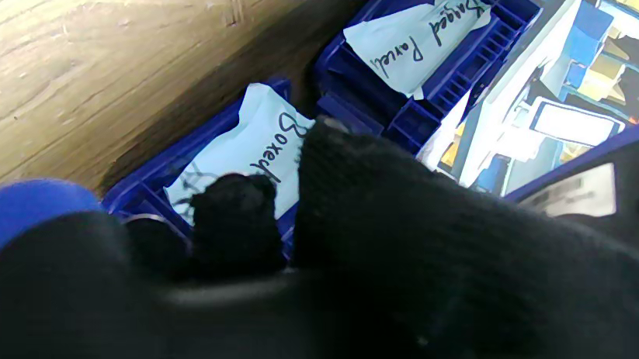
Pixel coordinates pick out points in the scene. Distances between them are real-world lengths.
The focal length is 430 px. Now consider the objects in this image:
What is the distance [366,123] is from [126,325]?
0.353m

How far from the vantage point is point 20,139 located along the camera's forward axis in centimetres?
21.7

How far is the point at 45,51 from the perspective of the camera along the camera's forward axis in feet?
0.652

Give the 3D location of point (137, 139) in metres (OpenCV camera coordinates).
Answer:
(-0.128, -0.028, 0.295)

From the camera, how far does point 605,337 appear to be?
0.066 meters

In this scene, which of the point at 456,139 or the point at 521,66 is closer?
the point at 456,139

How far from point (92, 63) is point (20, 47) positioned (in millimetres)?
39

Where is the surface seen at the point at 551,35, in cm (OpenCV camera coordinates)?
(47.2, -29.2, 90.4)

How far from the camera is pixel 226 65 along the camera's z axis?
326 millimetres

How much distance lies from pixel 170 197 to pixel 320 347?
26.1cm

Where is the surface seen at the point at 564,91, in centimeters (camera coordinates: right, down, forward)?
(47.0, -16.8, 84.5)

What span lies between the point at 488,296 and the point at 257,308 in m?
0.039

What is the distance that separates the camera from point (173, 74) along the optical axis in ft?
0.932

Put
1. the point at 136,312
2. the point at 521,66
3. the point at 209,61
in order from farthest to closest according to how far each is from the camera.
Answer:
the point at 521,66, the point at 209,61, the point at 136,312

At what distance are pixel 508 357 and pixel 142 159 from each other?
301mm

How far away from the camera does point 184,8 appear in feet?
0.835

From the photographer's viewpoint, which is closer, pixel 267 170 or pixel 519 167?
pixel 267 170

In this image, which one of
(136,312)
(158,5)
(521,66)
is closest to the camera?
(136,312)

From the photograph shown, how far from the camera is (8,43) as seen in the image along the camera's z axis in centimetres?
18.2

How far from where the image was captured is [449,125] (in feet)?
1.478

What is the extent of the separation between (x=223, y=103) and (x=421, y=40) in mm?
204

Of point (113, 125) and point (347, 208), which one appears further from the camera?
point (113, 125)

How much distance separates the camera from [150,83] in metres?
0.271
